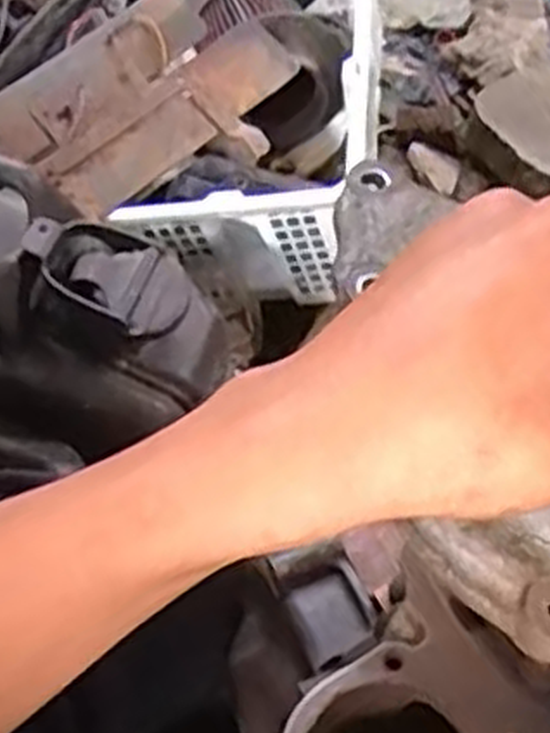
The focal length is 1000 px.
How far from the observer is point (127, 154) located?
0.842 meters

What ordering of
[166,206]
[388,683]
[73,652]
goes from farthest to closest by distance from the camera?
[166,206]
[388,683]
[73,652]

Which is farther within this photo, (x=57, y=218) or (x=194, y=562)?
(x=57, y=218)

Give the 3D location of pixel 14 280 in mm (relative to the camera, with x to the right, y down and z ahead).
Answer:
(-153, -50, 582)

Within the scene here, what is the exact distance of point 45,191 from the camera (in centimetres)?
58.5

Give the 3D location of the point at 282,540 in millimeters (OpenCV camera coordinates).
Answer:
(2, 41, 238)

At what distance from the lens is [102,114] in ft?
2.747

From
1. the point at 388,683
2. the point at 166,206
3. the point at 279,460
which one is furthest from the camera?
the point at 166,206

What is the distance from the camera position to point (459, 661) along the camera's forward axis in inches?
13.64

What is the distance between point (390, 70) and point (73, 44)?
63.6 centimetres

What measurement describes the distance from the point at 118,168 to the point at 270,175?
0.132 meters

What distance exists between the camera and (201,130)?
0.853 metres

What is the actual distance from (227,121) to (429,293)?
64.3 centimetres

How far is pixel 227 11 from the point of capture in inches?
36.79

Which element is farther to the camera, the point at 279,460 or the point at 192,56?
the point at 192,56

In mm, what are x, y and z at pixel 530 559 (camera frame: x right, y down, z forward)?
(67, 51, 267)

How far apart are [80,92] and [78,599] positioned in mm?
665

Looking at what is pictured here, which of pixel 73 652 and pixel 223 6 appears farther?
pixel 223 6

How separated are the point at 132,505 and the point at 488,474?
85 millimetres

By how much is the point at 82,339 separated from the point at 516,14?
3.247 ft

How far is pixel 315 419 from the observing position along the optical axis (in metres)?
0.240

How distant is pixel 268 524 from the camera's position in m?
0.236

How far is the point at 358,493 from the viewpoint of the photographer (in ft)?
0.775
